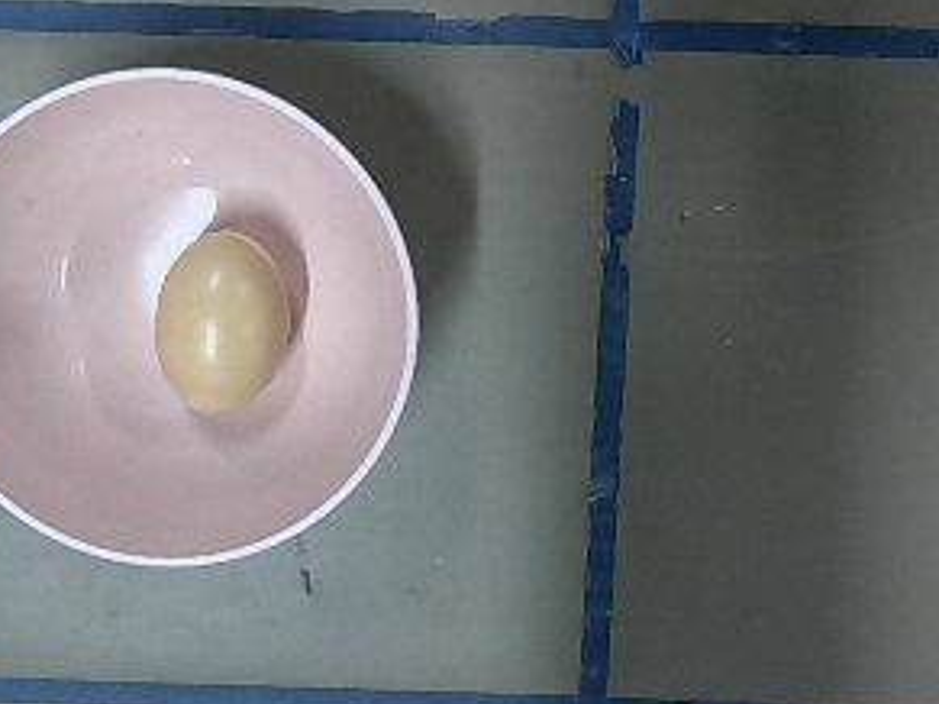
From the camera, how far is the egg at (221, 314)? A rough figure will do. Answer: ~47 cm
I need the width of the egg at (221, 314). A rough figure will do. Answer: ~4 cm
